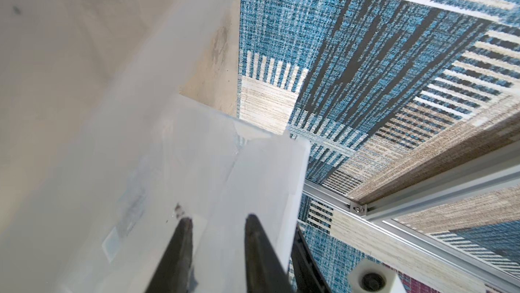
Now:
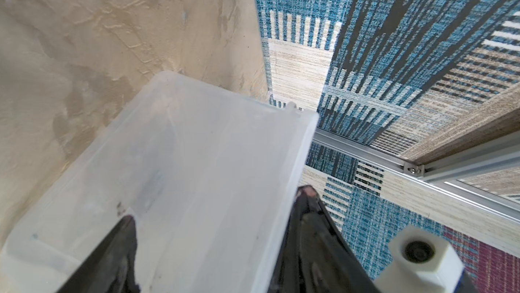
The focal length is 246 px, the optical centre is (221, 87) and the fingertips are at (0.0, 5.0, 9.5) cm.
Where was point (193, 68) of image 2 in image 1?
[188, 93]
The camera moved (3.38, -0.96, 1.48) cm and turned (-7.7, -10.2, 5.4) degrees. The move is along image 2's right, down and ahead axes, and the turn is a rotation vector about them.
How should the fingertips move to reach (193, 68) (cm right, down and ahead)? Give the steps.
Match in image 1: (188, 93)
Lens distortion: small
Without the rotation = (188, 93) rotated by (7.7, 10.2, -5.4) degrees = (231, 61)
Disparity in x = 231 - 193 = 38 px
Pixels from centre = 231 - 221 = 10 px
Depth = (focal length * move right - pixels from centre * move ahead) / disparity = (246 * 3.38 - 10 * 1.48) / 38 = (831.48 - 14.8) / 38 = 816.68 / 38 = 21.5 cm
Right of the camera: about -2.4 cm
Down from the camera: about -1.5 cm
From the fingertips = (right, down, depth) - fingertips = (-2.4, -1.5, 21.5) - (0.0, 5.0, 9.5) = (-2.4, -6.5, 12.0) cm
If I closed now, would that point be between the fingertips? no
